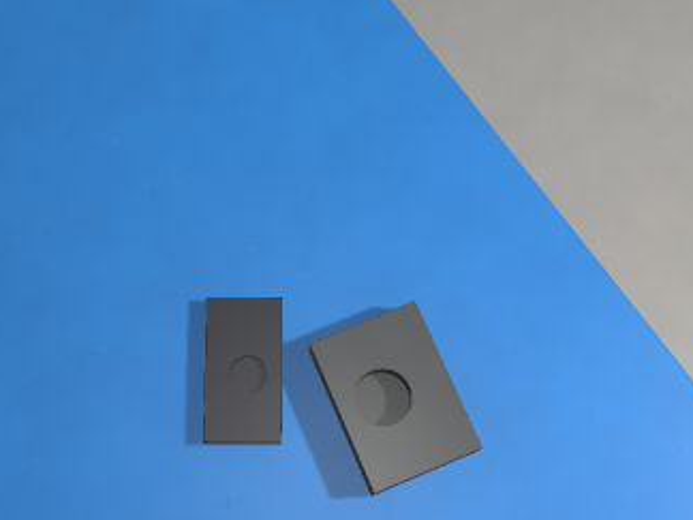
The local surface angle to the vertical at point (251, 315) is 90°.
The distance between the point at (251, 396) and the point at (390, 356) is 3 inches.
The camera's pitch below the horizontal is 73°.
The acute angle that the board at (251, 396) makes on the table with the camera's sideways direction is 90°.
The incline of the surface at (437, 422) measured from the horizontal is 0°.
